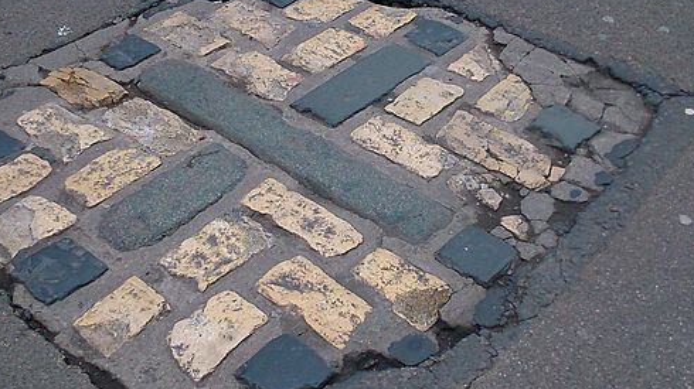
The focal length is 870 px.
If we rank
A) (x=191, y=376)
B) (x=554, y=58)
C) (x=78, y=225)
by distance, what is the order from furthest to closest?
(x=554, y=58)
(x=78, y=225)
(x=191, y=376)

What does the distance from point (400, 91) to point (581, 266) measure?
1278mm

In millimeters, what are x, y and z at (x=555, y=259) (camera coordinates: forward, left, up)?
(3221, -772, -241)

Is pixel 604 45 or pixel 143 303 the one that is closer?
pixel 143 303

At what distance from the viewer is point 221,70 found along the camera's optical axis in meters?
4.16

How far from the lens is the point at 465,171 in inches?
142

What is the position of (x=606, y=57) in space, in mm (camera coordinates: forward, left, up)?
(4150, -1230, 650)

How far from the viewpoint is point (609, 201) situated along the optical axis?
344 centimetres

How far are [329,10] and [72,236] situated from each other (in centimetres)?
190

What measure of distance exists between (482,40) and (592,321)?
1.80 m

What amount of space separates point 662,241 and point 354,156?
126cm

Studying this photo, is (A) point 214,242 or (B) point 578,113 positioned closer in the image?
(A) point 214,242

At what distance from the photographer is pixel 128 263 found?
10.5 ft

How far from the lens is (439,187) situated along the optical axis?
3.53 m

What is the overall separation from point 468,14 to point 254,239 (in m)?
1.86

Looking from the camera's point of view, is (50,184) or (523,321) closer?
(523,321)

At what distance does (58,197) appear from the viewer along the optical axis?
3502 millimetres

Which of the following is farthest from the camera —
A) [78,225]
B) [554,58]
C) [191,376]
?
[554,58]

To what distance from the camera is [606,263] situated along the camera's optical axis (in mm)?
3182

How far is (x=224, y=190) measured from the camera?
3.51 meters

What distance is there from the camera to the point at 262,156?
144 inches

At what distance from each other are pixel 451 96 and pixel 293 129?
744 millimetres

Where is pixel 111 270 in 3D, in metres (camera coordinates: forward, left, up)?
(3.19, 0.87, -0.28)
